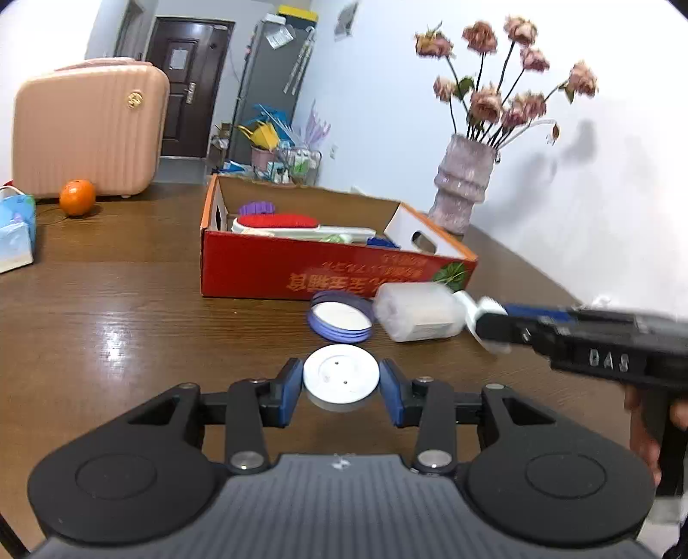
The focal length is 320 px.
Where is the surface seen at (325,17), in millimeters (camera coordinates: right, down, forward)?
(-151, -2420, 2121)

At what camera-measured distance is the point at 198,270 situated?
1.098ft

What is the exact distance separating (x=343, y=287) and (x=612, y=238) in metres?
0.662

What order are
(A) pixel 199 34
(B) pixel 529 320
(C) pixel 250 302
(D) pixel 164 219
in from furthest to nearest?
(A) pixel 199 34 → (D) pixel 164 219 → (C) pixel 250 302 → (B) pixel 529 320

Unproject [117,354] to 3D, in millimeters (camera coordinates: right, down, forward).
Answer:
(-176, 53, 202)

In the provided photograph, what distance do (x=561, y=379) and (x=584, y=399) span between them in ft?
0.142

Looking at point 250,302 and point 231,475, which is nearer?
point 231,475

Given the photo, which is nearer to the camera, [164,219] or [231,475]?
[231,475]

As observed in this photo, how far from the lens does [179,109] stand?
11.680 feet

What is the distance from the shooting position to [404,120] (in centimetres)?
129.3

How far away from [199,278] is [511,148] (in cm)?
89.3

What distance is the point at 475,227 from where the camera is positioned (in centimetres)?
91.5

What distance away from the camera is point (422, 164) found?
1197mm

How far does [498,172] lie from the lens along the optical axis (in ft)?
2.774

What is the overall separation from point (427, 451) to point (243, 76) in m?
3.250

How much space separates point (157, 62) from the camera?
119.32 inches

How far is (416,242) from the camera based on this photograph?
20.17 inches
